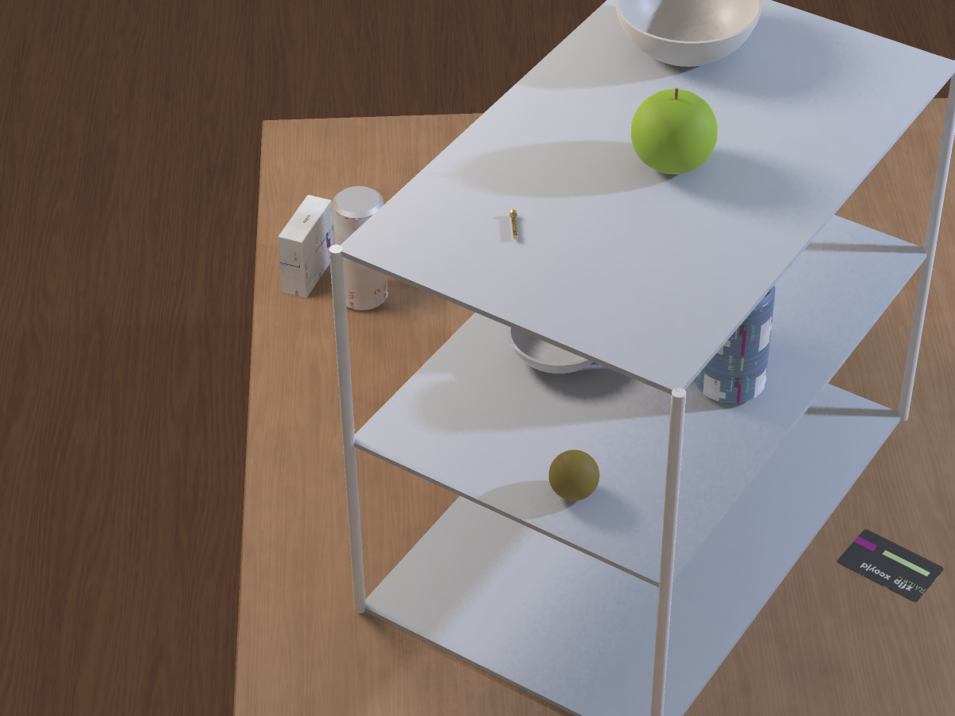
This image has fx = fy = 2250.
**checking depth order, the card near (890, 565) or the bolt near (514, 225) nearer the camera?
(a) the card
(b) the bolt**
b

**What's the depth to the bowl near (688, 28)?
(a) 3.3 feet
(b) 1.6 feet
(c) 6.6 feet**
c

**Give me the range from the camera to the surface at (7, 695).
(a) 9.7 feet
(b) 5.6 feet**
a

**From where the camera sits, does the box near (306, 246) lie nearer than the surface at (738, 624)?
(a) No
(b) Yes**
a

**Say whether the surface at (543, 637) sits closer to the lens than the surface at (652, 260) does.
(a) Yes
(b) No**
b

**I'm checking: the surface at (372, 195) further than 5 feet from the camera?
(a) Yes
(b) No**
a

